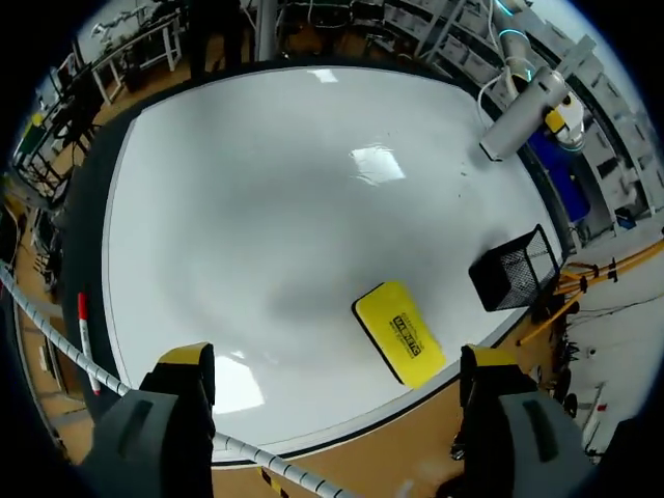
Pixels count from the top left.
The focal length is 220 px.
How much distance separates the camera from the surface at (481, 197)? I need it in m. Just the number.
0.300
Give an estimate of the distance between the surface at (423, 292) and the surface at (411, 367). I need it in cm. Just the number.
8.7
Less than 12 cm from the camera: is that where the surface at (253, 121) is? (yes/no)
no
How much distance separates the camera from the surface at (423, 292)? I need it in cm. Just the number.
23.2
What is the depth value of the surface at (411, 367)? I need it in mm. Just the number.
182
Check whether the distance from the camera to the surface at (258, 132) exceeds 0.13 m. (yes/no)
yes
